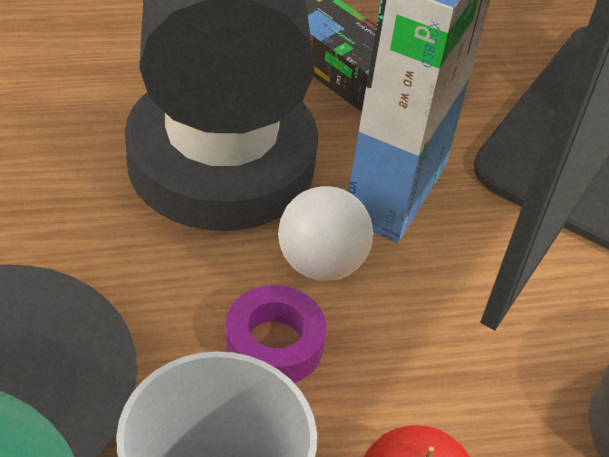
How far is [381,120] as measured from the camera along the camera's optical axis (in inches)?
22.51

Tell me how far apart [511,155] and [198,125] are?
233mm

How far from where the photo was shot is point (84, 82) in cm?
71.2

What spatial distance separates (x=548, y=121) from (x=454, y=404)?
0.249 m

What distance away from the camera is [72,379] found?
0.543 meters

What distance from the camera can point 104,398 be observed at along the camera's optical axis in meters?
0.527

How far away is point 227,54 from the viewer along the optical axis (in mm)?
534

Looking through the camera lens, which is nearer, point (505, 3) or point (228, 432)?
point (228, 432)

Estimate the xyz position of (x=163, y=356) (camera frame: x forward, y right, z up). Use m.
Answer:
(0.563, -0.080, -0.073)

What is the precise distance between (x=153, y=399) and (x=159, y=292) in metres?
0.158

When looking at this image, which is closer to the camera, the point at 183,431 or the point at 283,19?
the point at 183,431

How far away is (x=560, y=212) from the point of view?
46.8 centimetres

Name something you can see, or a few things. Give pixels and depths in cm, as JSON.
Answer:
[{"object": "ball", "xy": [325, 233], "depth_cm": 56.9}]

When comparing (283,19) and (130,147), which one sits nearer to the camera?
(283,19)

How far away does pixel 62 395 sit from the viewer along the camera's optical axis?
53.6cm

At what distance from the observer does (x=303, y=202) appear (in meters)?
0.580

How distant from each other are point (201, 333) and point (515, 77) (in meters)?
0.335

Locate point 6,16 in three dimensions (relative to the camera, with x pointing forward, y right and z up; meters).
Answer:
(0.755, -0.227, 0.161)
